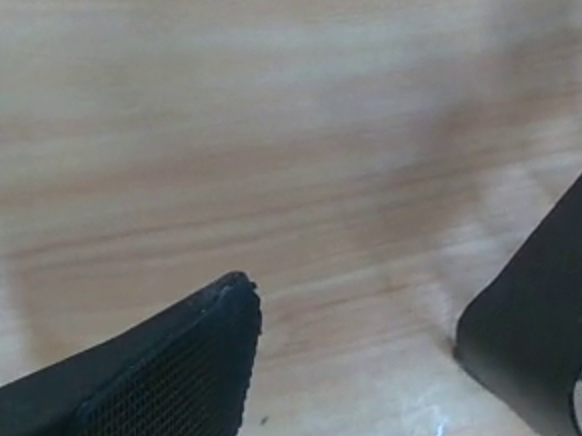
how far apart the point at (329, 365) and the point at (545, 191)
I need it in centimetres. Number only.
6.5
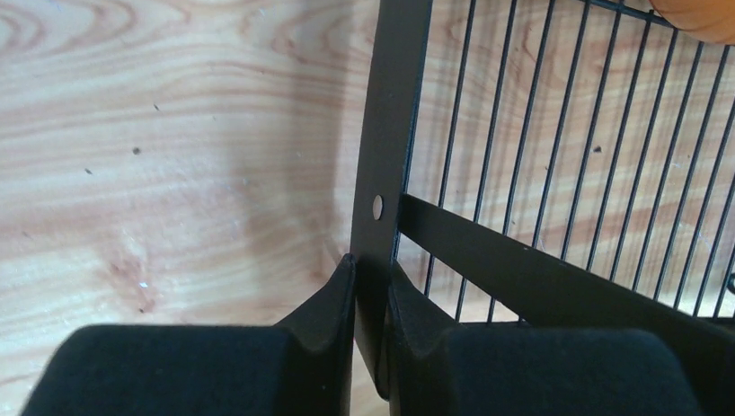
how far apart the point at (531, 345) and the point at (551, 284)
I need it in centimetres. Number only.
5.3
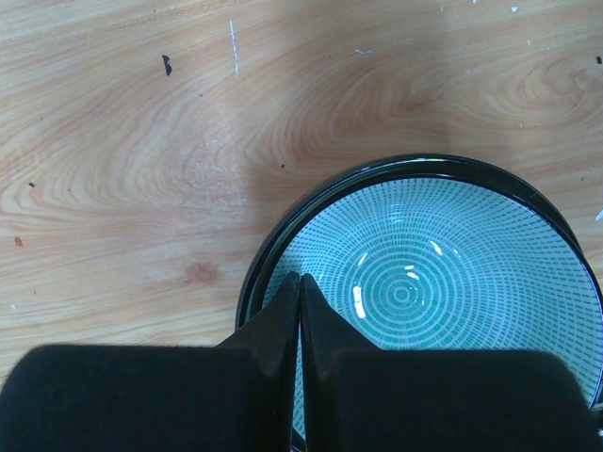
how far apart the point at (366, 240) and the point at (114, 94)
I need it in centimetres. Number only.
12.5
